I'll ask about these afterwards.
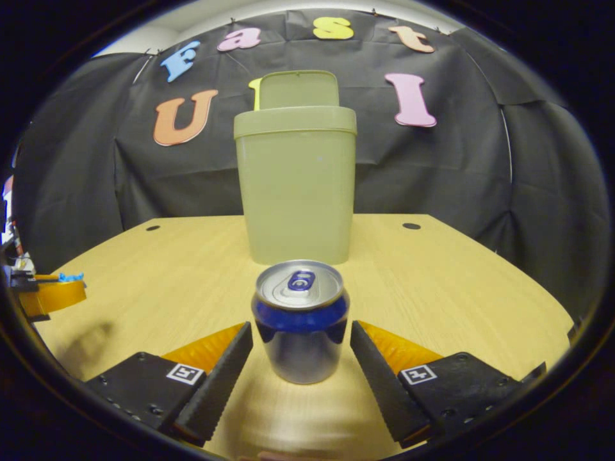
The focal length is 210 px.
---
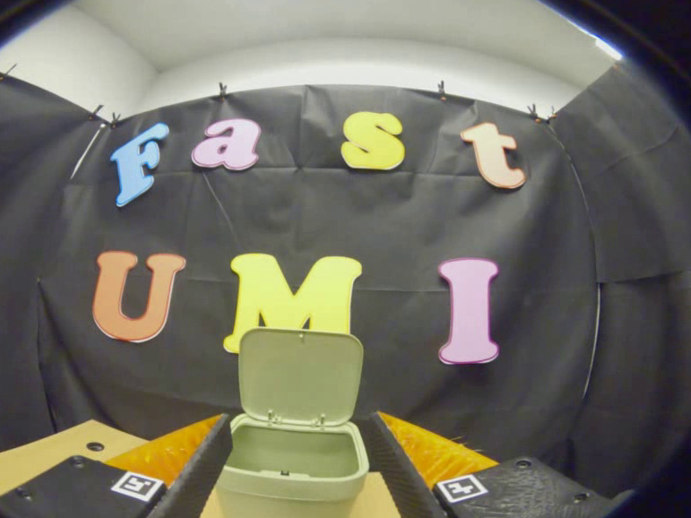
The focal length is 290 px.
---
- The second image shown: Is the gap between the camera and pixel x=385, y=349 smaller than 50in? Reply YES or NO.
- YES
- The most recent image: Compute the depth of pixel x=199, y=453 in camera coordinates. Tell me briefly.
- 3.1in or so.
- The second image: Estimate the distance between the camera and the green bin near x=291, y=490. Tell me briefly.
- Approximately 8.4in.
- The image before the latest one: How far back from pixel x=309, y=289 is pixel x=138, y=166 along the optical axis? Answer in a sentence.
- I'd say 20.8in.
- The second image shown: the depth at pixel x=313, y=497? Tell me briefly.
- Around 8.4in.
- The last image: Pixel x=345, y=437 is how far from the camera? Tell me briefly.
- Around 15.3in.
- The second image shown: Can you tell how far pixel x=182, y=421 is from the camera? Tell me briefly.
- Depth: 22.0in.
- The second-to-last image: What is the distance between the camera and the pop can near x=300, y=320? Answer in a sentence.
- The camera is 4.0in from the pop can near x=300, y=320.
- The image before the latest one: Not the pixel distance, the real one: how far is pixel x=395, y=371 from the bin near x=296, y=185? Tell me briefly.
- Roughly 11.6in.
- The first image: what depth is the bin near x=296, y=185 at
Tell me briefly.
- Looks like 12.2in.
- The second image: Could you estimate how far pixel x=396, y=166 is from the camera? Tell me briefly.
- Close to 31.7in.
